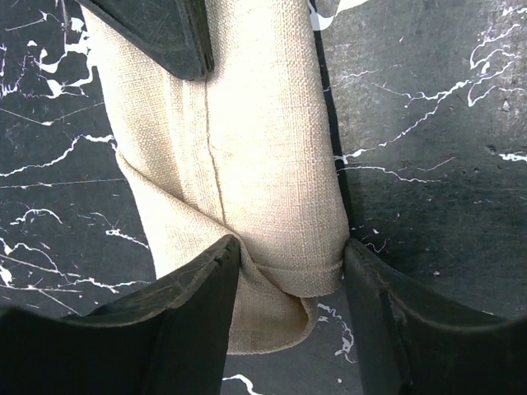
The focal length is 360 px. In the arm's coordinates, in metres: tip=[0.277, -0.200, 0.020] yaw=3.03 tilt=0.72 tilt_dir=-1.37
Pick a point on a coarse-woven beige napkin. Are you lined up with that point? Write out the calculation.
Coarse-woven beige napkin: at (226, 160)
Spot straight below the gripper: (290, 243)
Error right in the picture ≈ -0.025 m
Error up in the picture ≈ 0.035 m
Picture right, in the arm's axes = (cos(yaw), sin(yaw)) = (cos(3.03), sin(3.03)) = (-0.994, 0.111)
Picture up, in the arm's axes = (-sin(yaw), cos(yaw)) = (-0.111, -0.994)
Move = error right × picture right + error up × picture up = -0.025 × (-0.994, 0.111) + 0.035 × (-0.111, -0.994) = (0.021, -0.038) m
Target = tip + move = (0.277, -0.200) + (0.021, -0.038) = (0.298, -0.238) m
Length of the move = √(0.021² + (-0.038)²) = 0.043 m
Lined up (within 0.02 m)? 0.043 ≥ 0.02, so no
